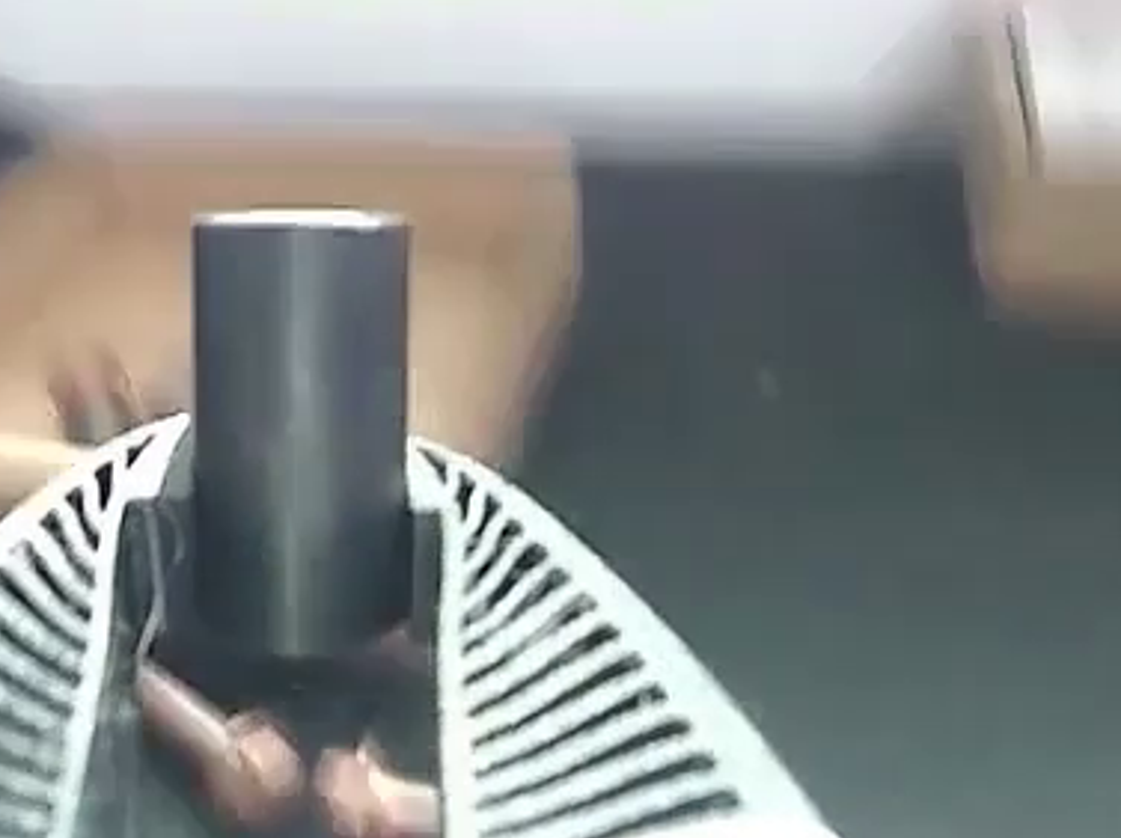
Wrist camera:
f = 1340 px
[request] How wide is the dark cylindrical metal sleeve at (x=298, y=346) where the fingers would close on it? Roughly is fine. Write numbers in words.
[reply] two centimetres
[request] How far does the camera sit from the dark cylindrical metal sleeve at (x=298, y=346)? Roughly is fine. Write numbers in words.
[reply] eleven centimetres
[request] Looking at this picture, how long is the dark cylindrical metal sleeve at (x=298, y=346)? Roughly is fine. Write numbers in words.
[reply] four centimetres
